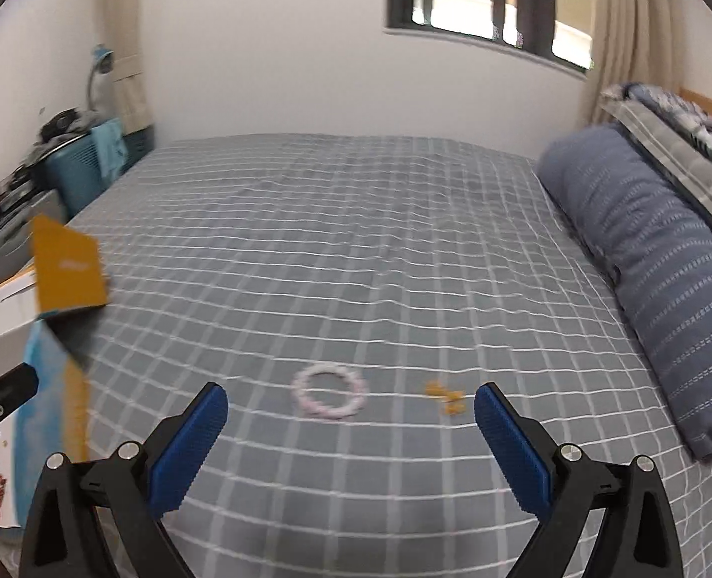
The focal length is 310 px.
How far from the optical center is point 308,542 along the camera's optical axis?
18.4 centimetres

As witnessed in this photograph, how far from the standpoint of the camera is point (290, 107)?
0.921 meters

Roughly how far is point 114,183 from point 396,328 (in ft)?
3.732

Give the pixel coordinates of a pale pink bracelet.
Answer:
(330, 392)

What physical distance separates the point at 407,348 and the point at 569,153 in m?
0.683

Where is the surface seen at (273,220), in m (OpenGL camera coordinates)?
(-0.169, 0.143, -0.611)

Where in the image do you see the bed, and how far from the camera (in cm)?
(346,237), 56.3 cm

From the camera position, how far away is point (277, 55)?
0.798m

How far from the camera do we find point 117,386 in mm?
280

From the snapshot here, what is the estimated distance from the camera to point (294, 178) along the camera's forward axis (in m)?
0.766

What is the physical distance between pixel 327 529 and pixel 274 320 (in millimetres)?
264

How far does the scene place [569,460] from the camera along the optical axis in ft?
0.186

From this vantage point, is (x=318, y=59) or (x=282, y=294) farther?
(x=318, y=59)

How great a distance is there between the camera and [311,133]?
962 mm

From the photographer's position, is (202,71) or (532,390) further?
(202,71)

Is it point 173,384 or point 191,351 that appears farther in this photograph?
point 191,351

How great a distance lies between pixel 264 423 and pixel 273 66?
1.074 meters

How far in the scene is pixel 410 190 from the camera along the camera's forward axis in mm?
728

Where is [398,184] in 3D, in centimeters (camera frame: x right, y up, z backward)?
(10.8, 26.4, -74.3)
